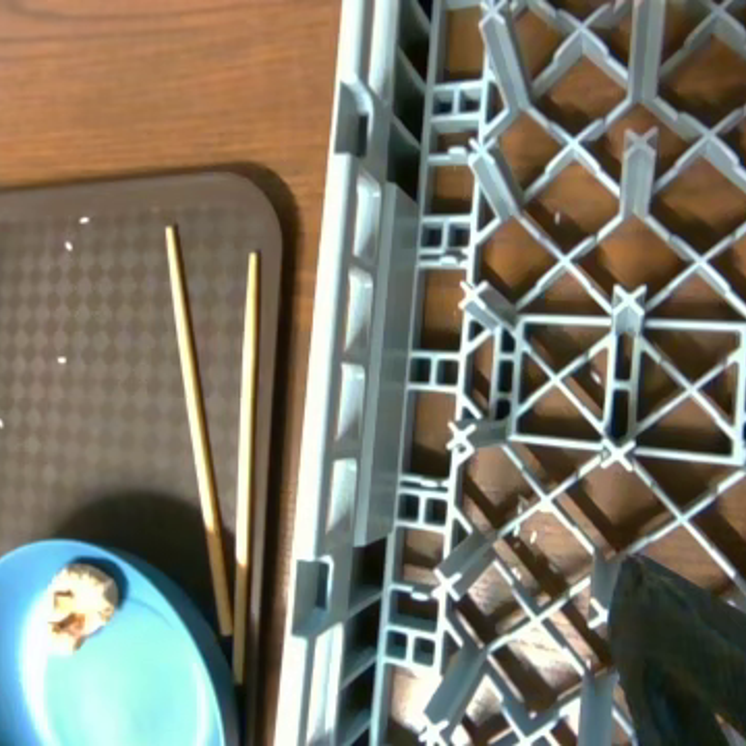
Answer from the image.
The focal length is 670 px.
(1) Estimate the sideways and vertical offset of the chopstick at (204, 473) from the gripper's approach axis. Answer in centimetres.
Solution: The gripper should go 5.9 centimetres to the left and 13.9 centimetres down.
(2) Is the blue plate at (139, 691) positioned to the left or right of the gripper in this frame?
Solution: Easy: left.
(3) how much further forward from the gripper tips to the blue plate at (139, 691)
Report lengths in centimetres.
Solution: 20.6 centimetres.
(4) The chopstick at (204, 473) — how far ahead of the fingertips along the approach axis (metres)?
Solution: The chopstick at (204, 473) is 0.249 metres ahead.
